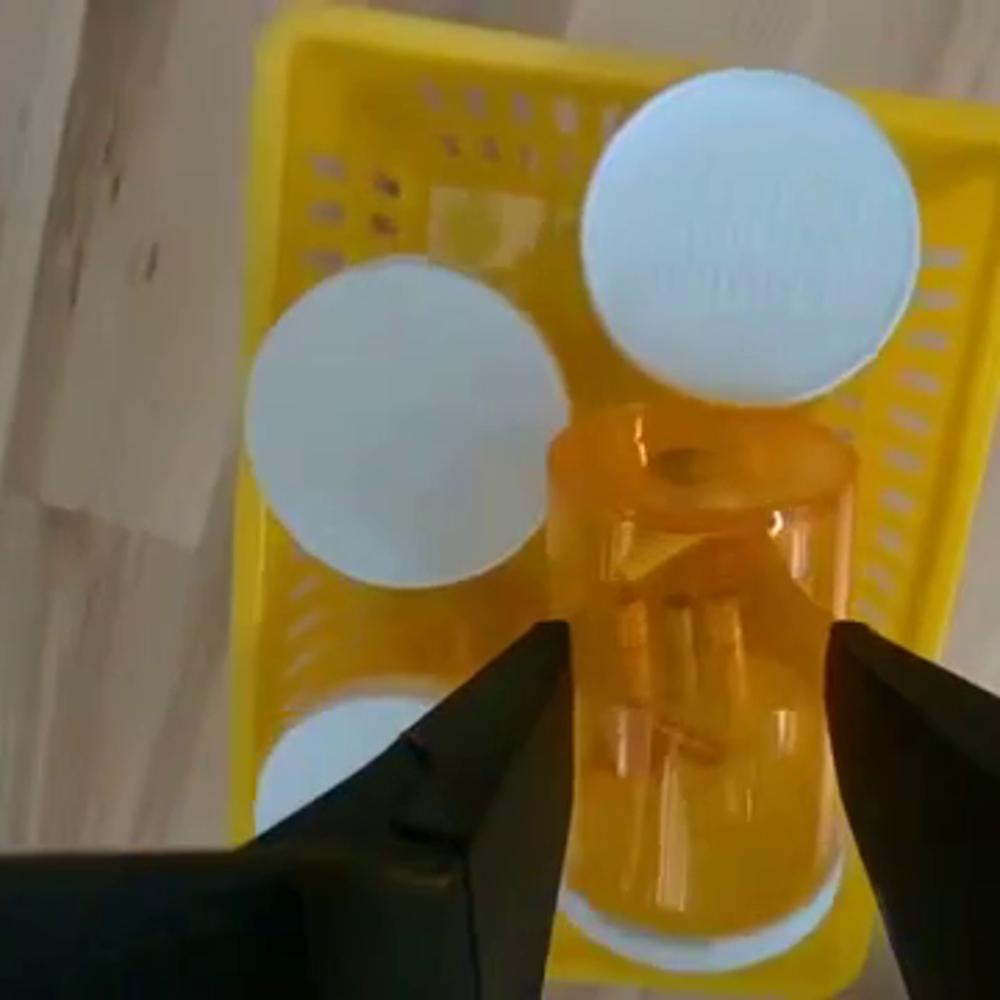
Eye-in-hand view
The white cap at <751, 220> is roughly 45 mm across.
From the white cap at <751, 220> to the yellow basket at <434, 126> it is 58 mm.
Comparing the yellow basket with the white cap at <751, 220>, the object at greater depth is the yellow basket.
